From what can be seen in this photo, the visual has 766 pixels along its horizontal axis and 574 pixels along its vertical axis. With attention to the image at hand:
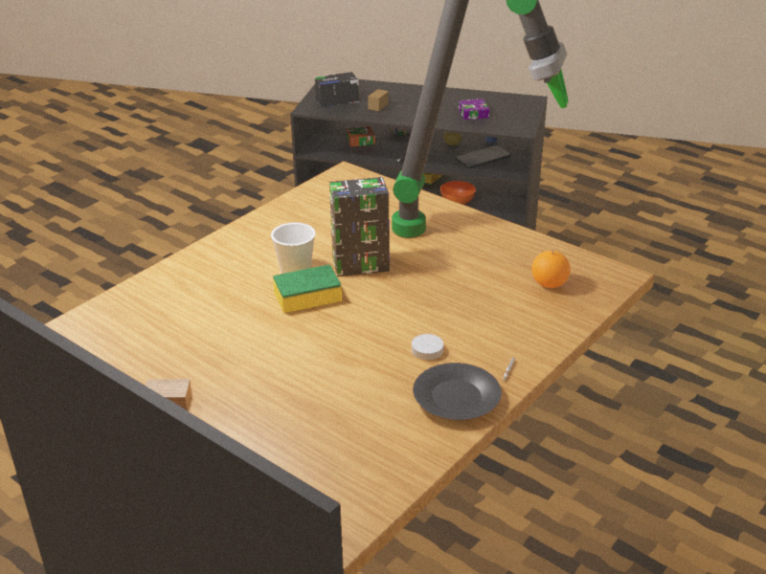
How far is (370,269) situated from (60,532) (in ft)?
2.464

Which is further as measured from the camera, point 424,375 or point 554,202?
point 554,202

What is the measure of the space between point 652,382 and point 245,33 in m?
2.667

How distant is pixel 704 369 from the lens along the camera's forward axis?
3060 millimetres

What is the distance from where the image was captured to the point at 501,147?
3065 millimetres

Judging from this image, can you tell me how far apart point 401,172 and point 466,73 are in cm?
268.8

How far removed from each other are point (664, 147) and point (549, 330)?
9.422 feet

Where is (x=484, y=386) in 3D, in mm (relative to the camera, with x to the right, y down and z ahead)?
(162, 159, 1590)

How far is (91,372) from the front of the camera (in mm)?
1439

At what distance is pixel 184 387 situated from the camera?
1.560 meters

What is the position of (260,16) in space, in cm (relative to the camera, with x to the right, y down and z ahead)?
(-56.7, -125.7, 460.7)

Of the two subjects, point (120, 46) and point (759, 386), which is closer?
point (759, 386)

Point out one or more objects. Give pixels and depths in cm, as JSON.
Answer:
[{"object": "cup", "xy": [293, 246], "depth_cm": 181.5}, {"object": "cap", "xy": [427, 346], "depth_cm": 166.8}]

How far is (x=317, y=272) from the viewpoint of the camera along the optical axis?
1818mm

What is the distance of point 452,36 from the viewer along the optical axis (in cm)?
175.4

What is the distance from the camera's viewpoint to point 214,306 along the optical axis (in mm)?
1798

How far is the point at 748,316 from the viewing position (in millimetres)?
3294

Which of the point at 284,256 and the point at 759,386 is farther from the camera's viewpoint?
the point at 759,386
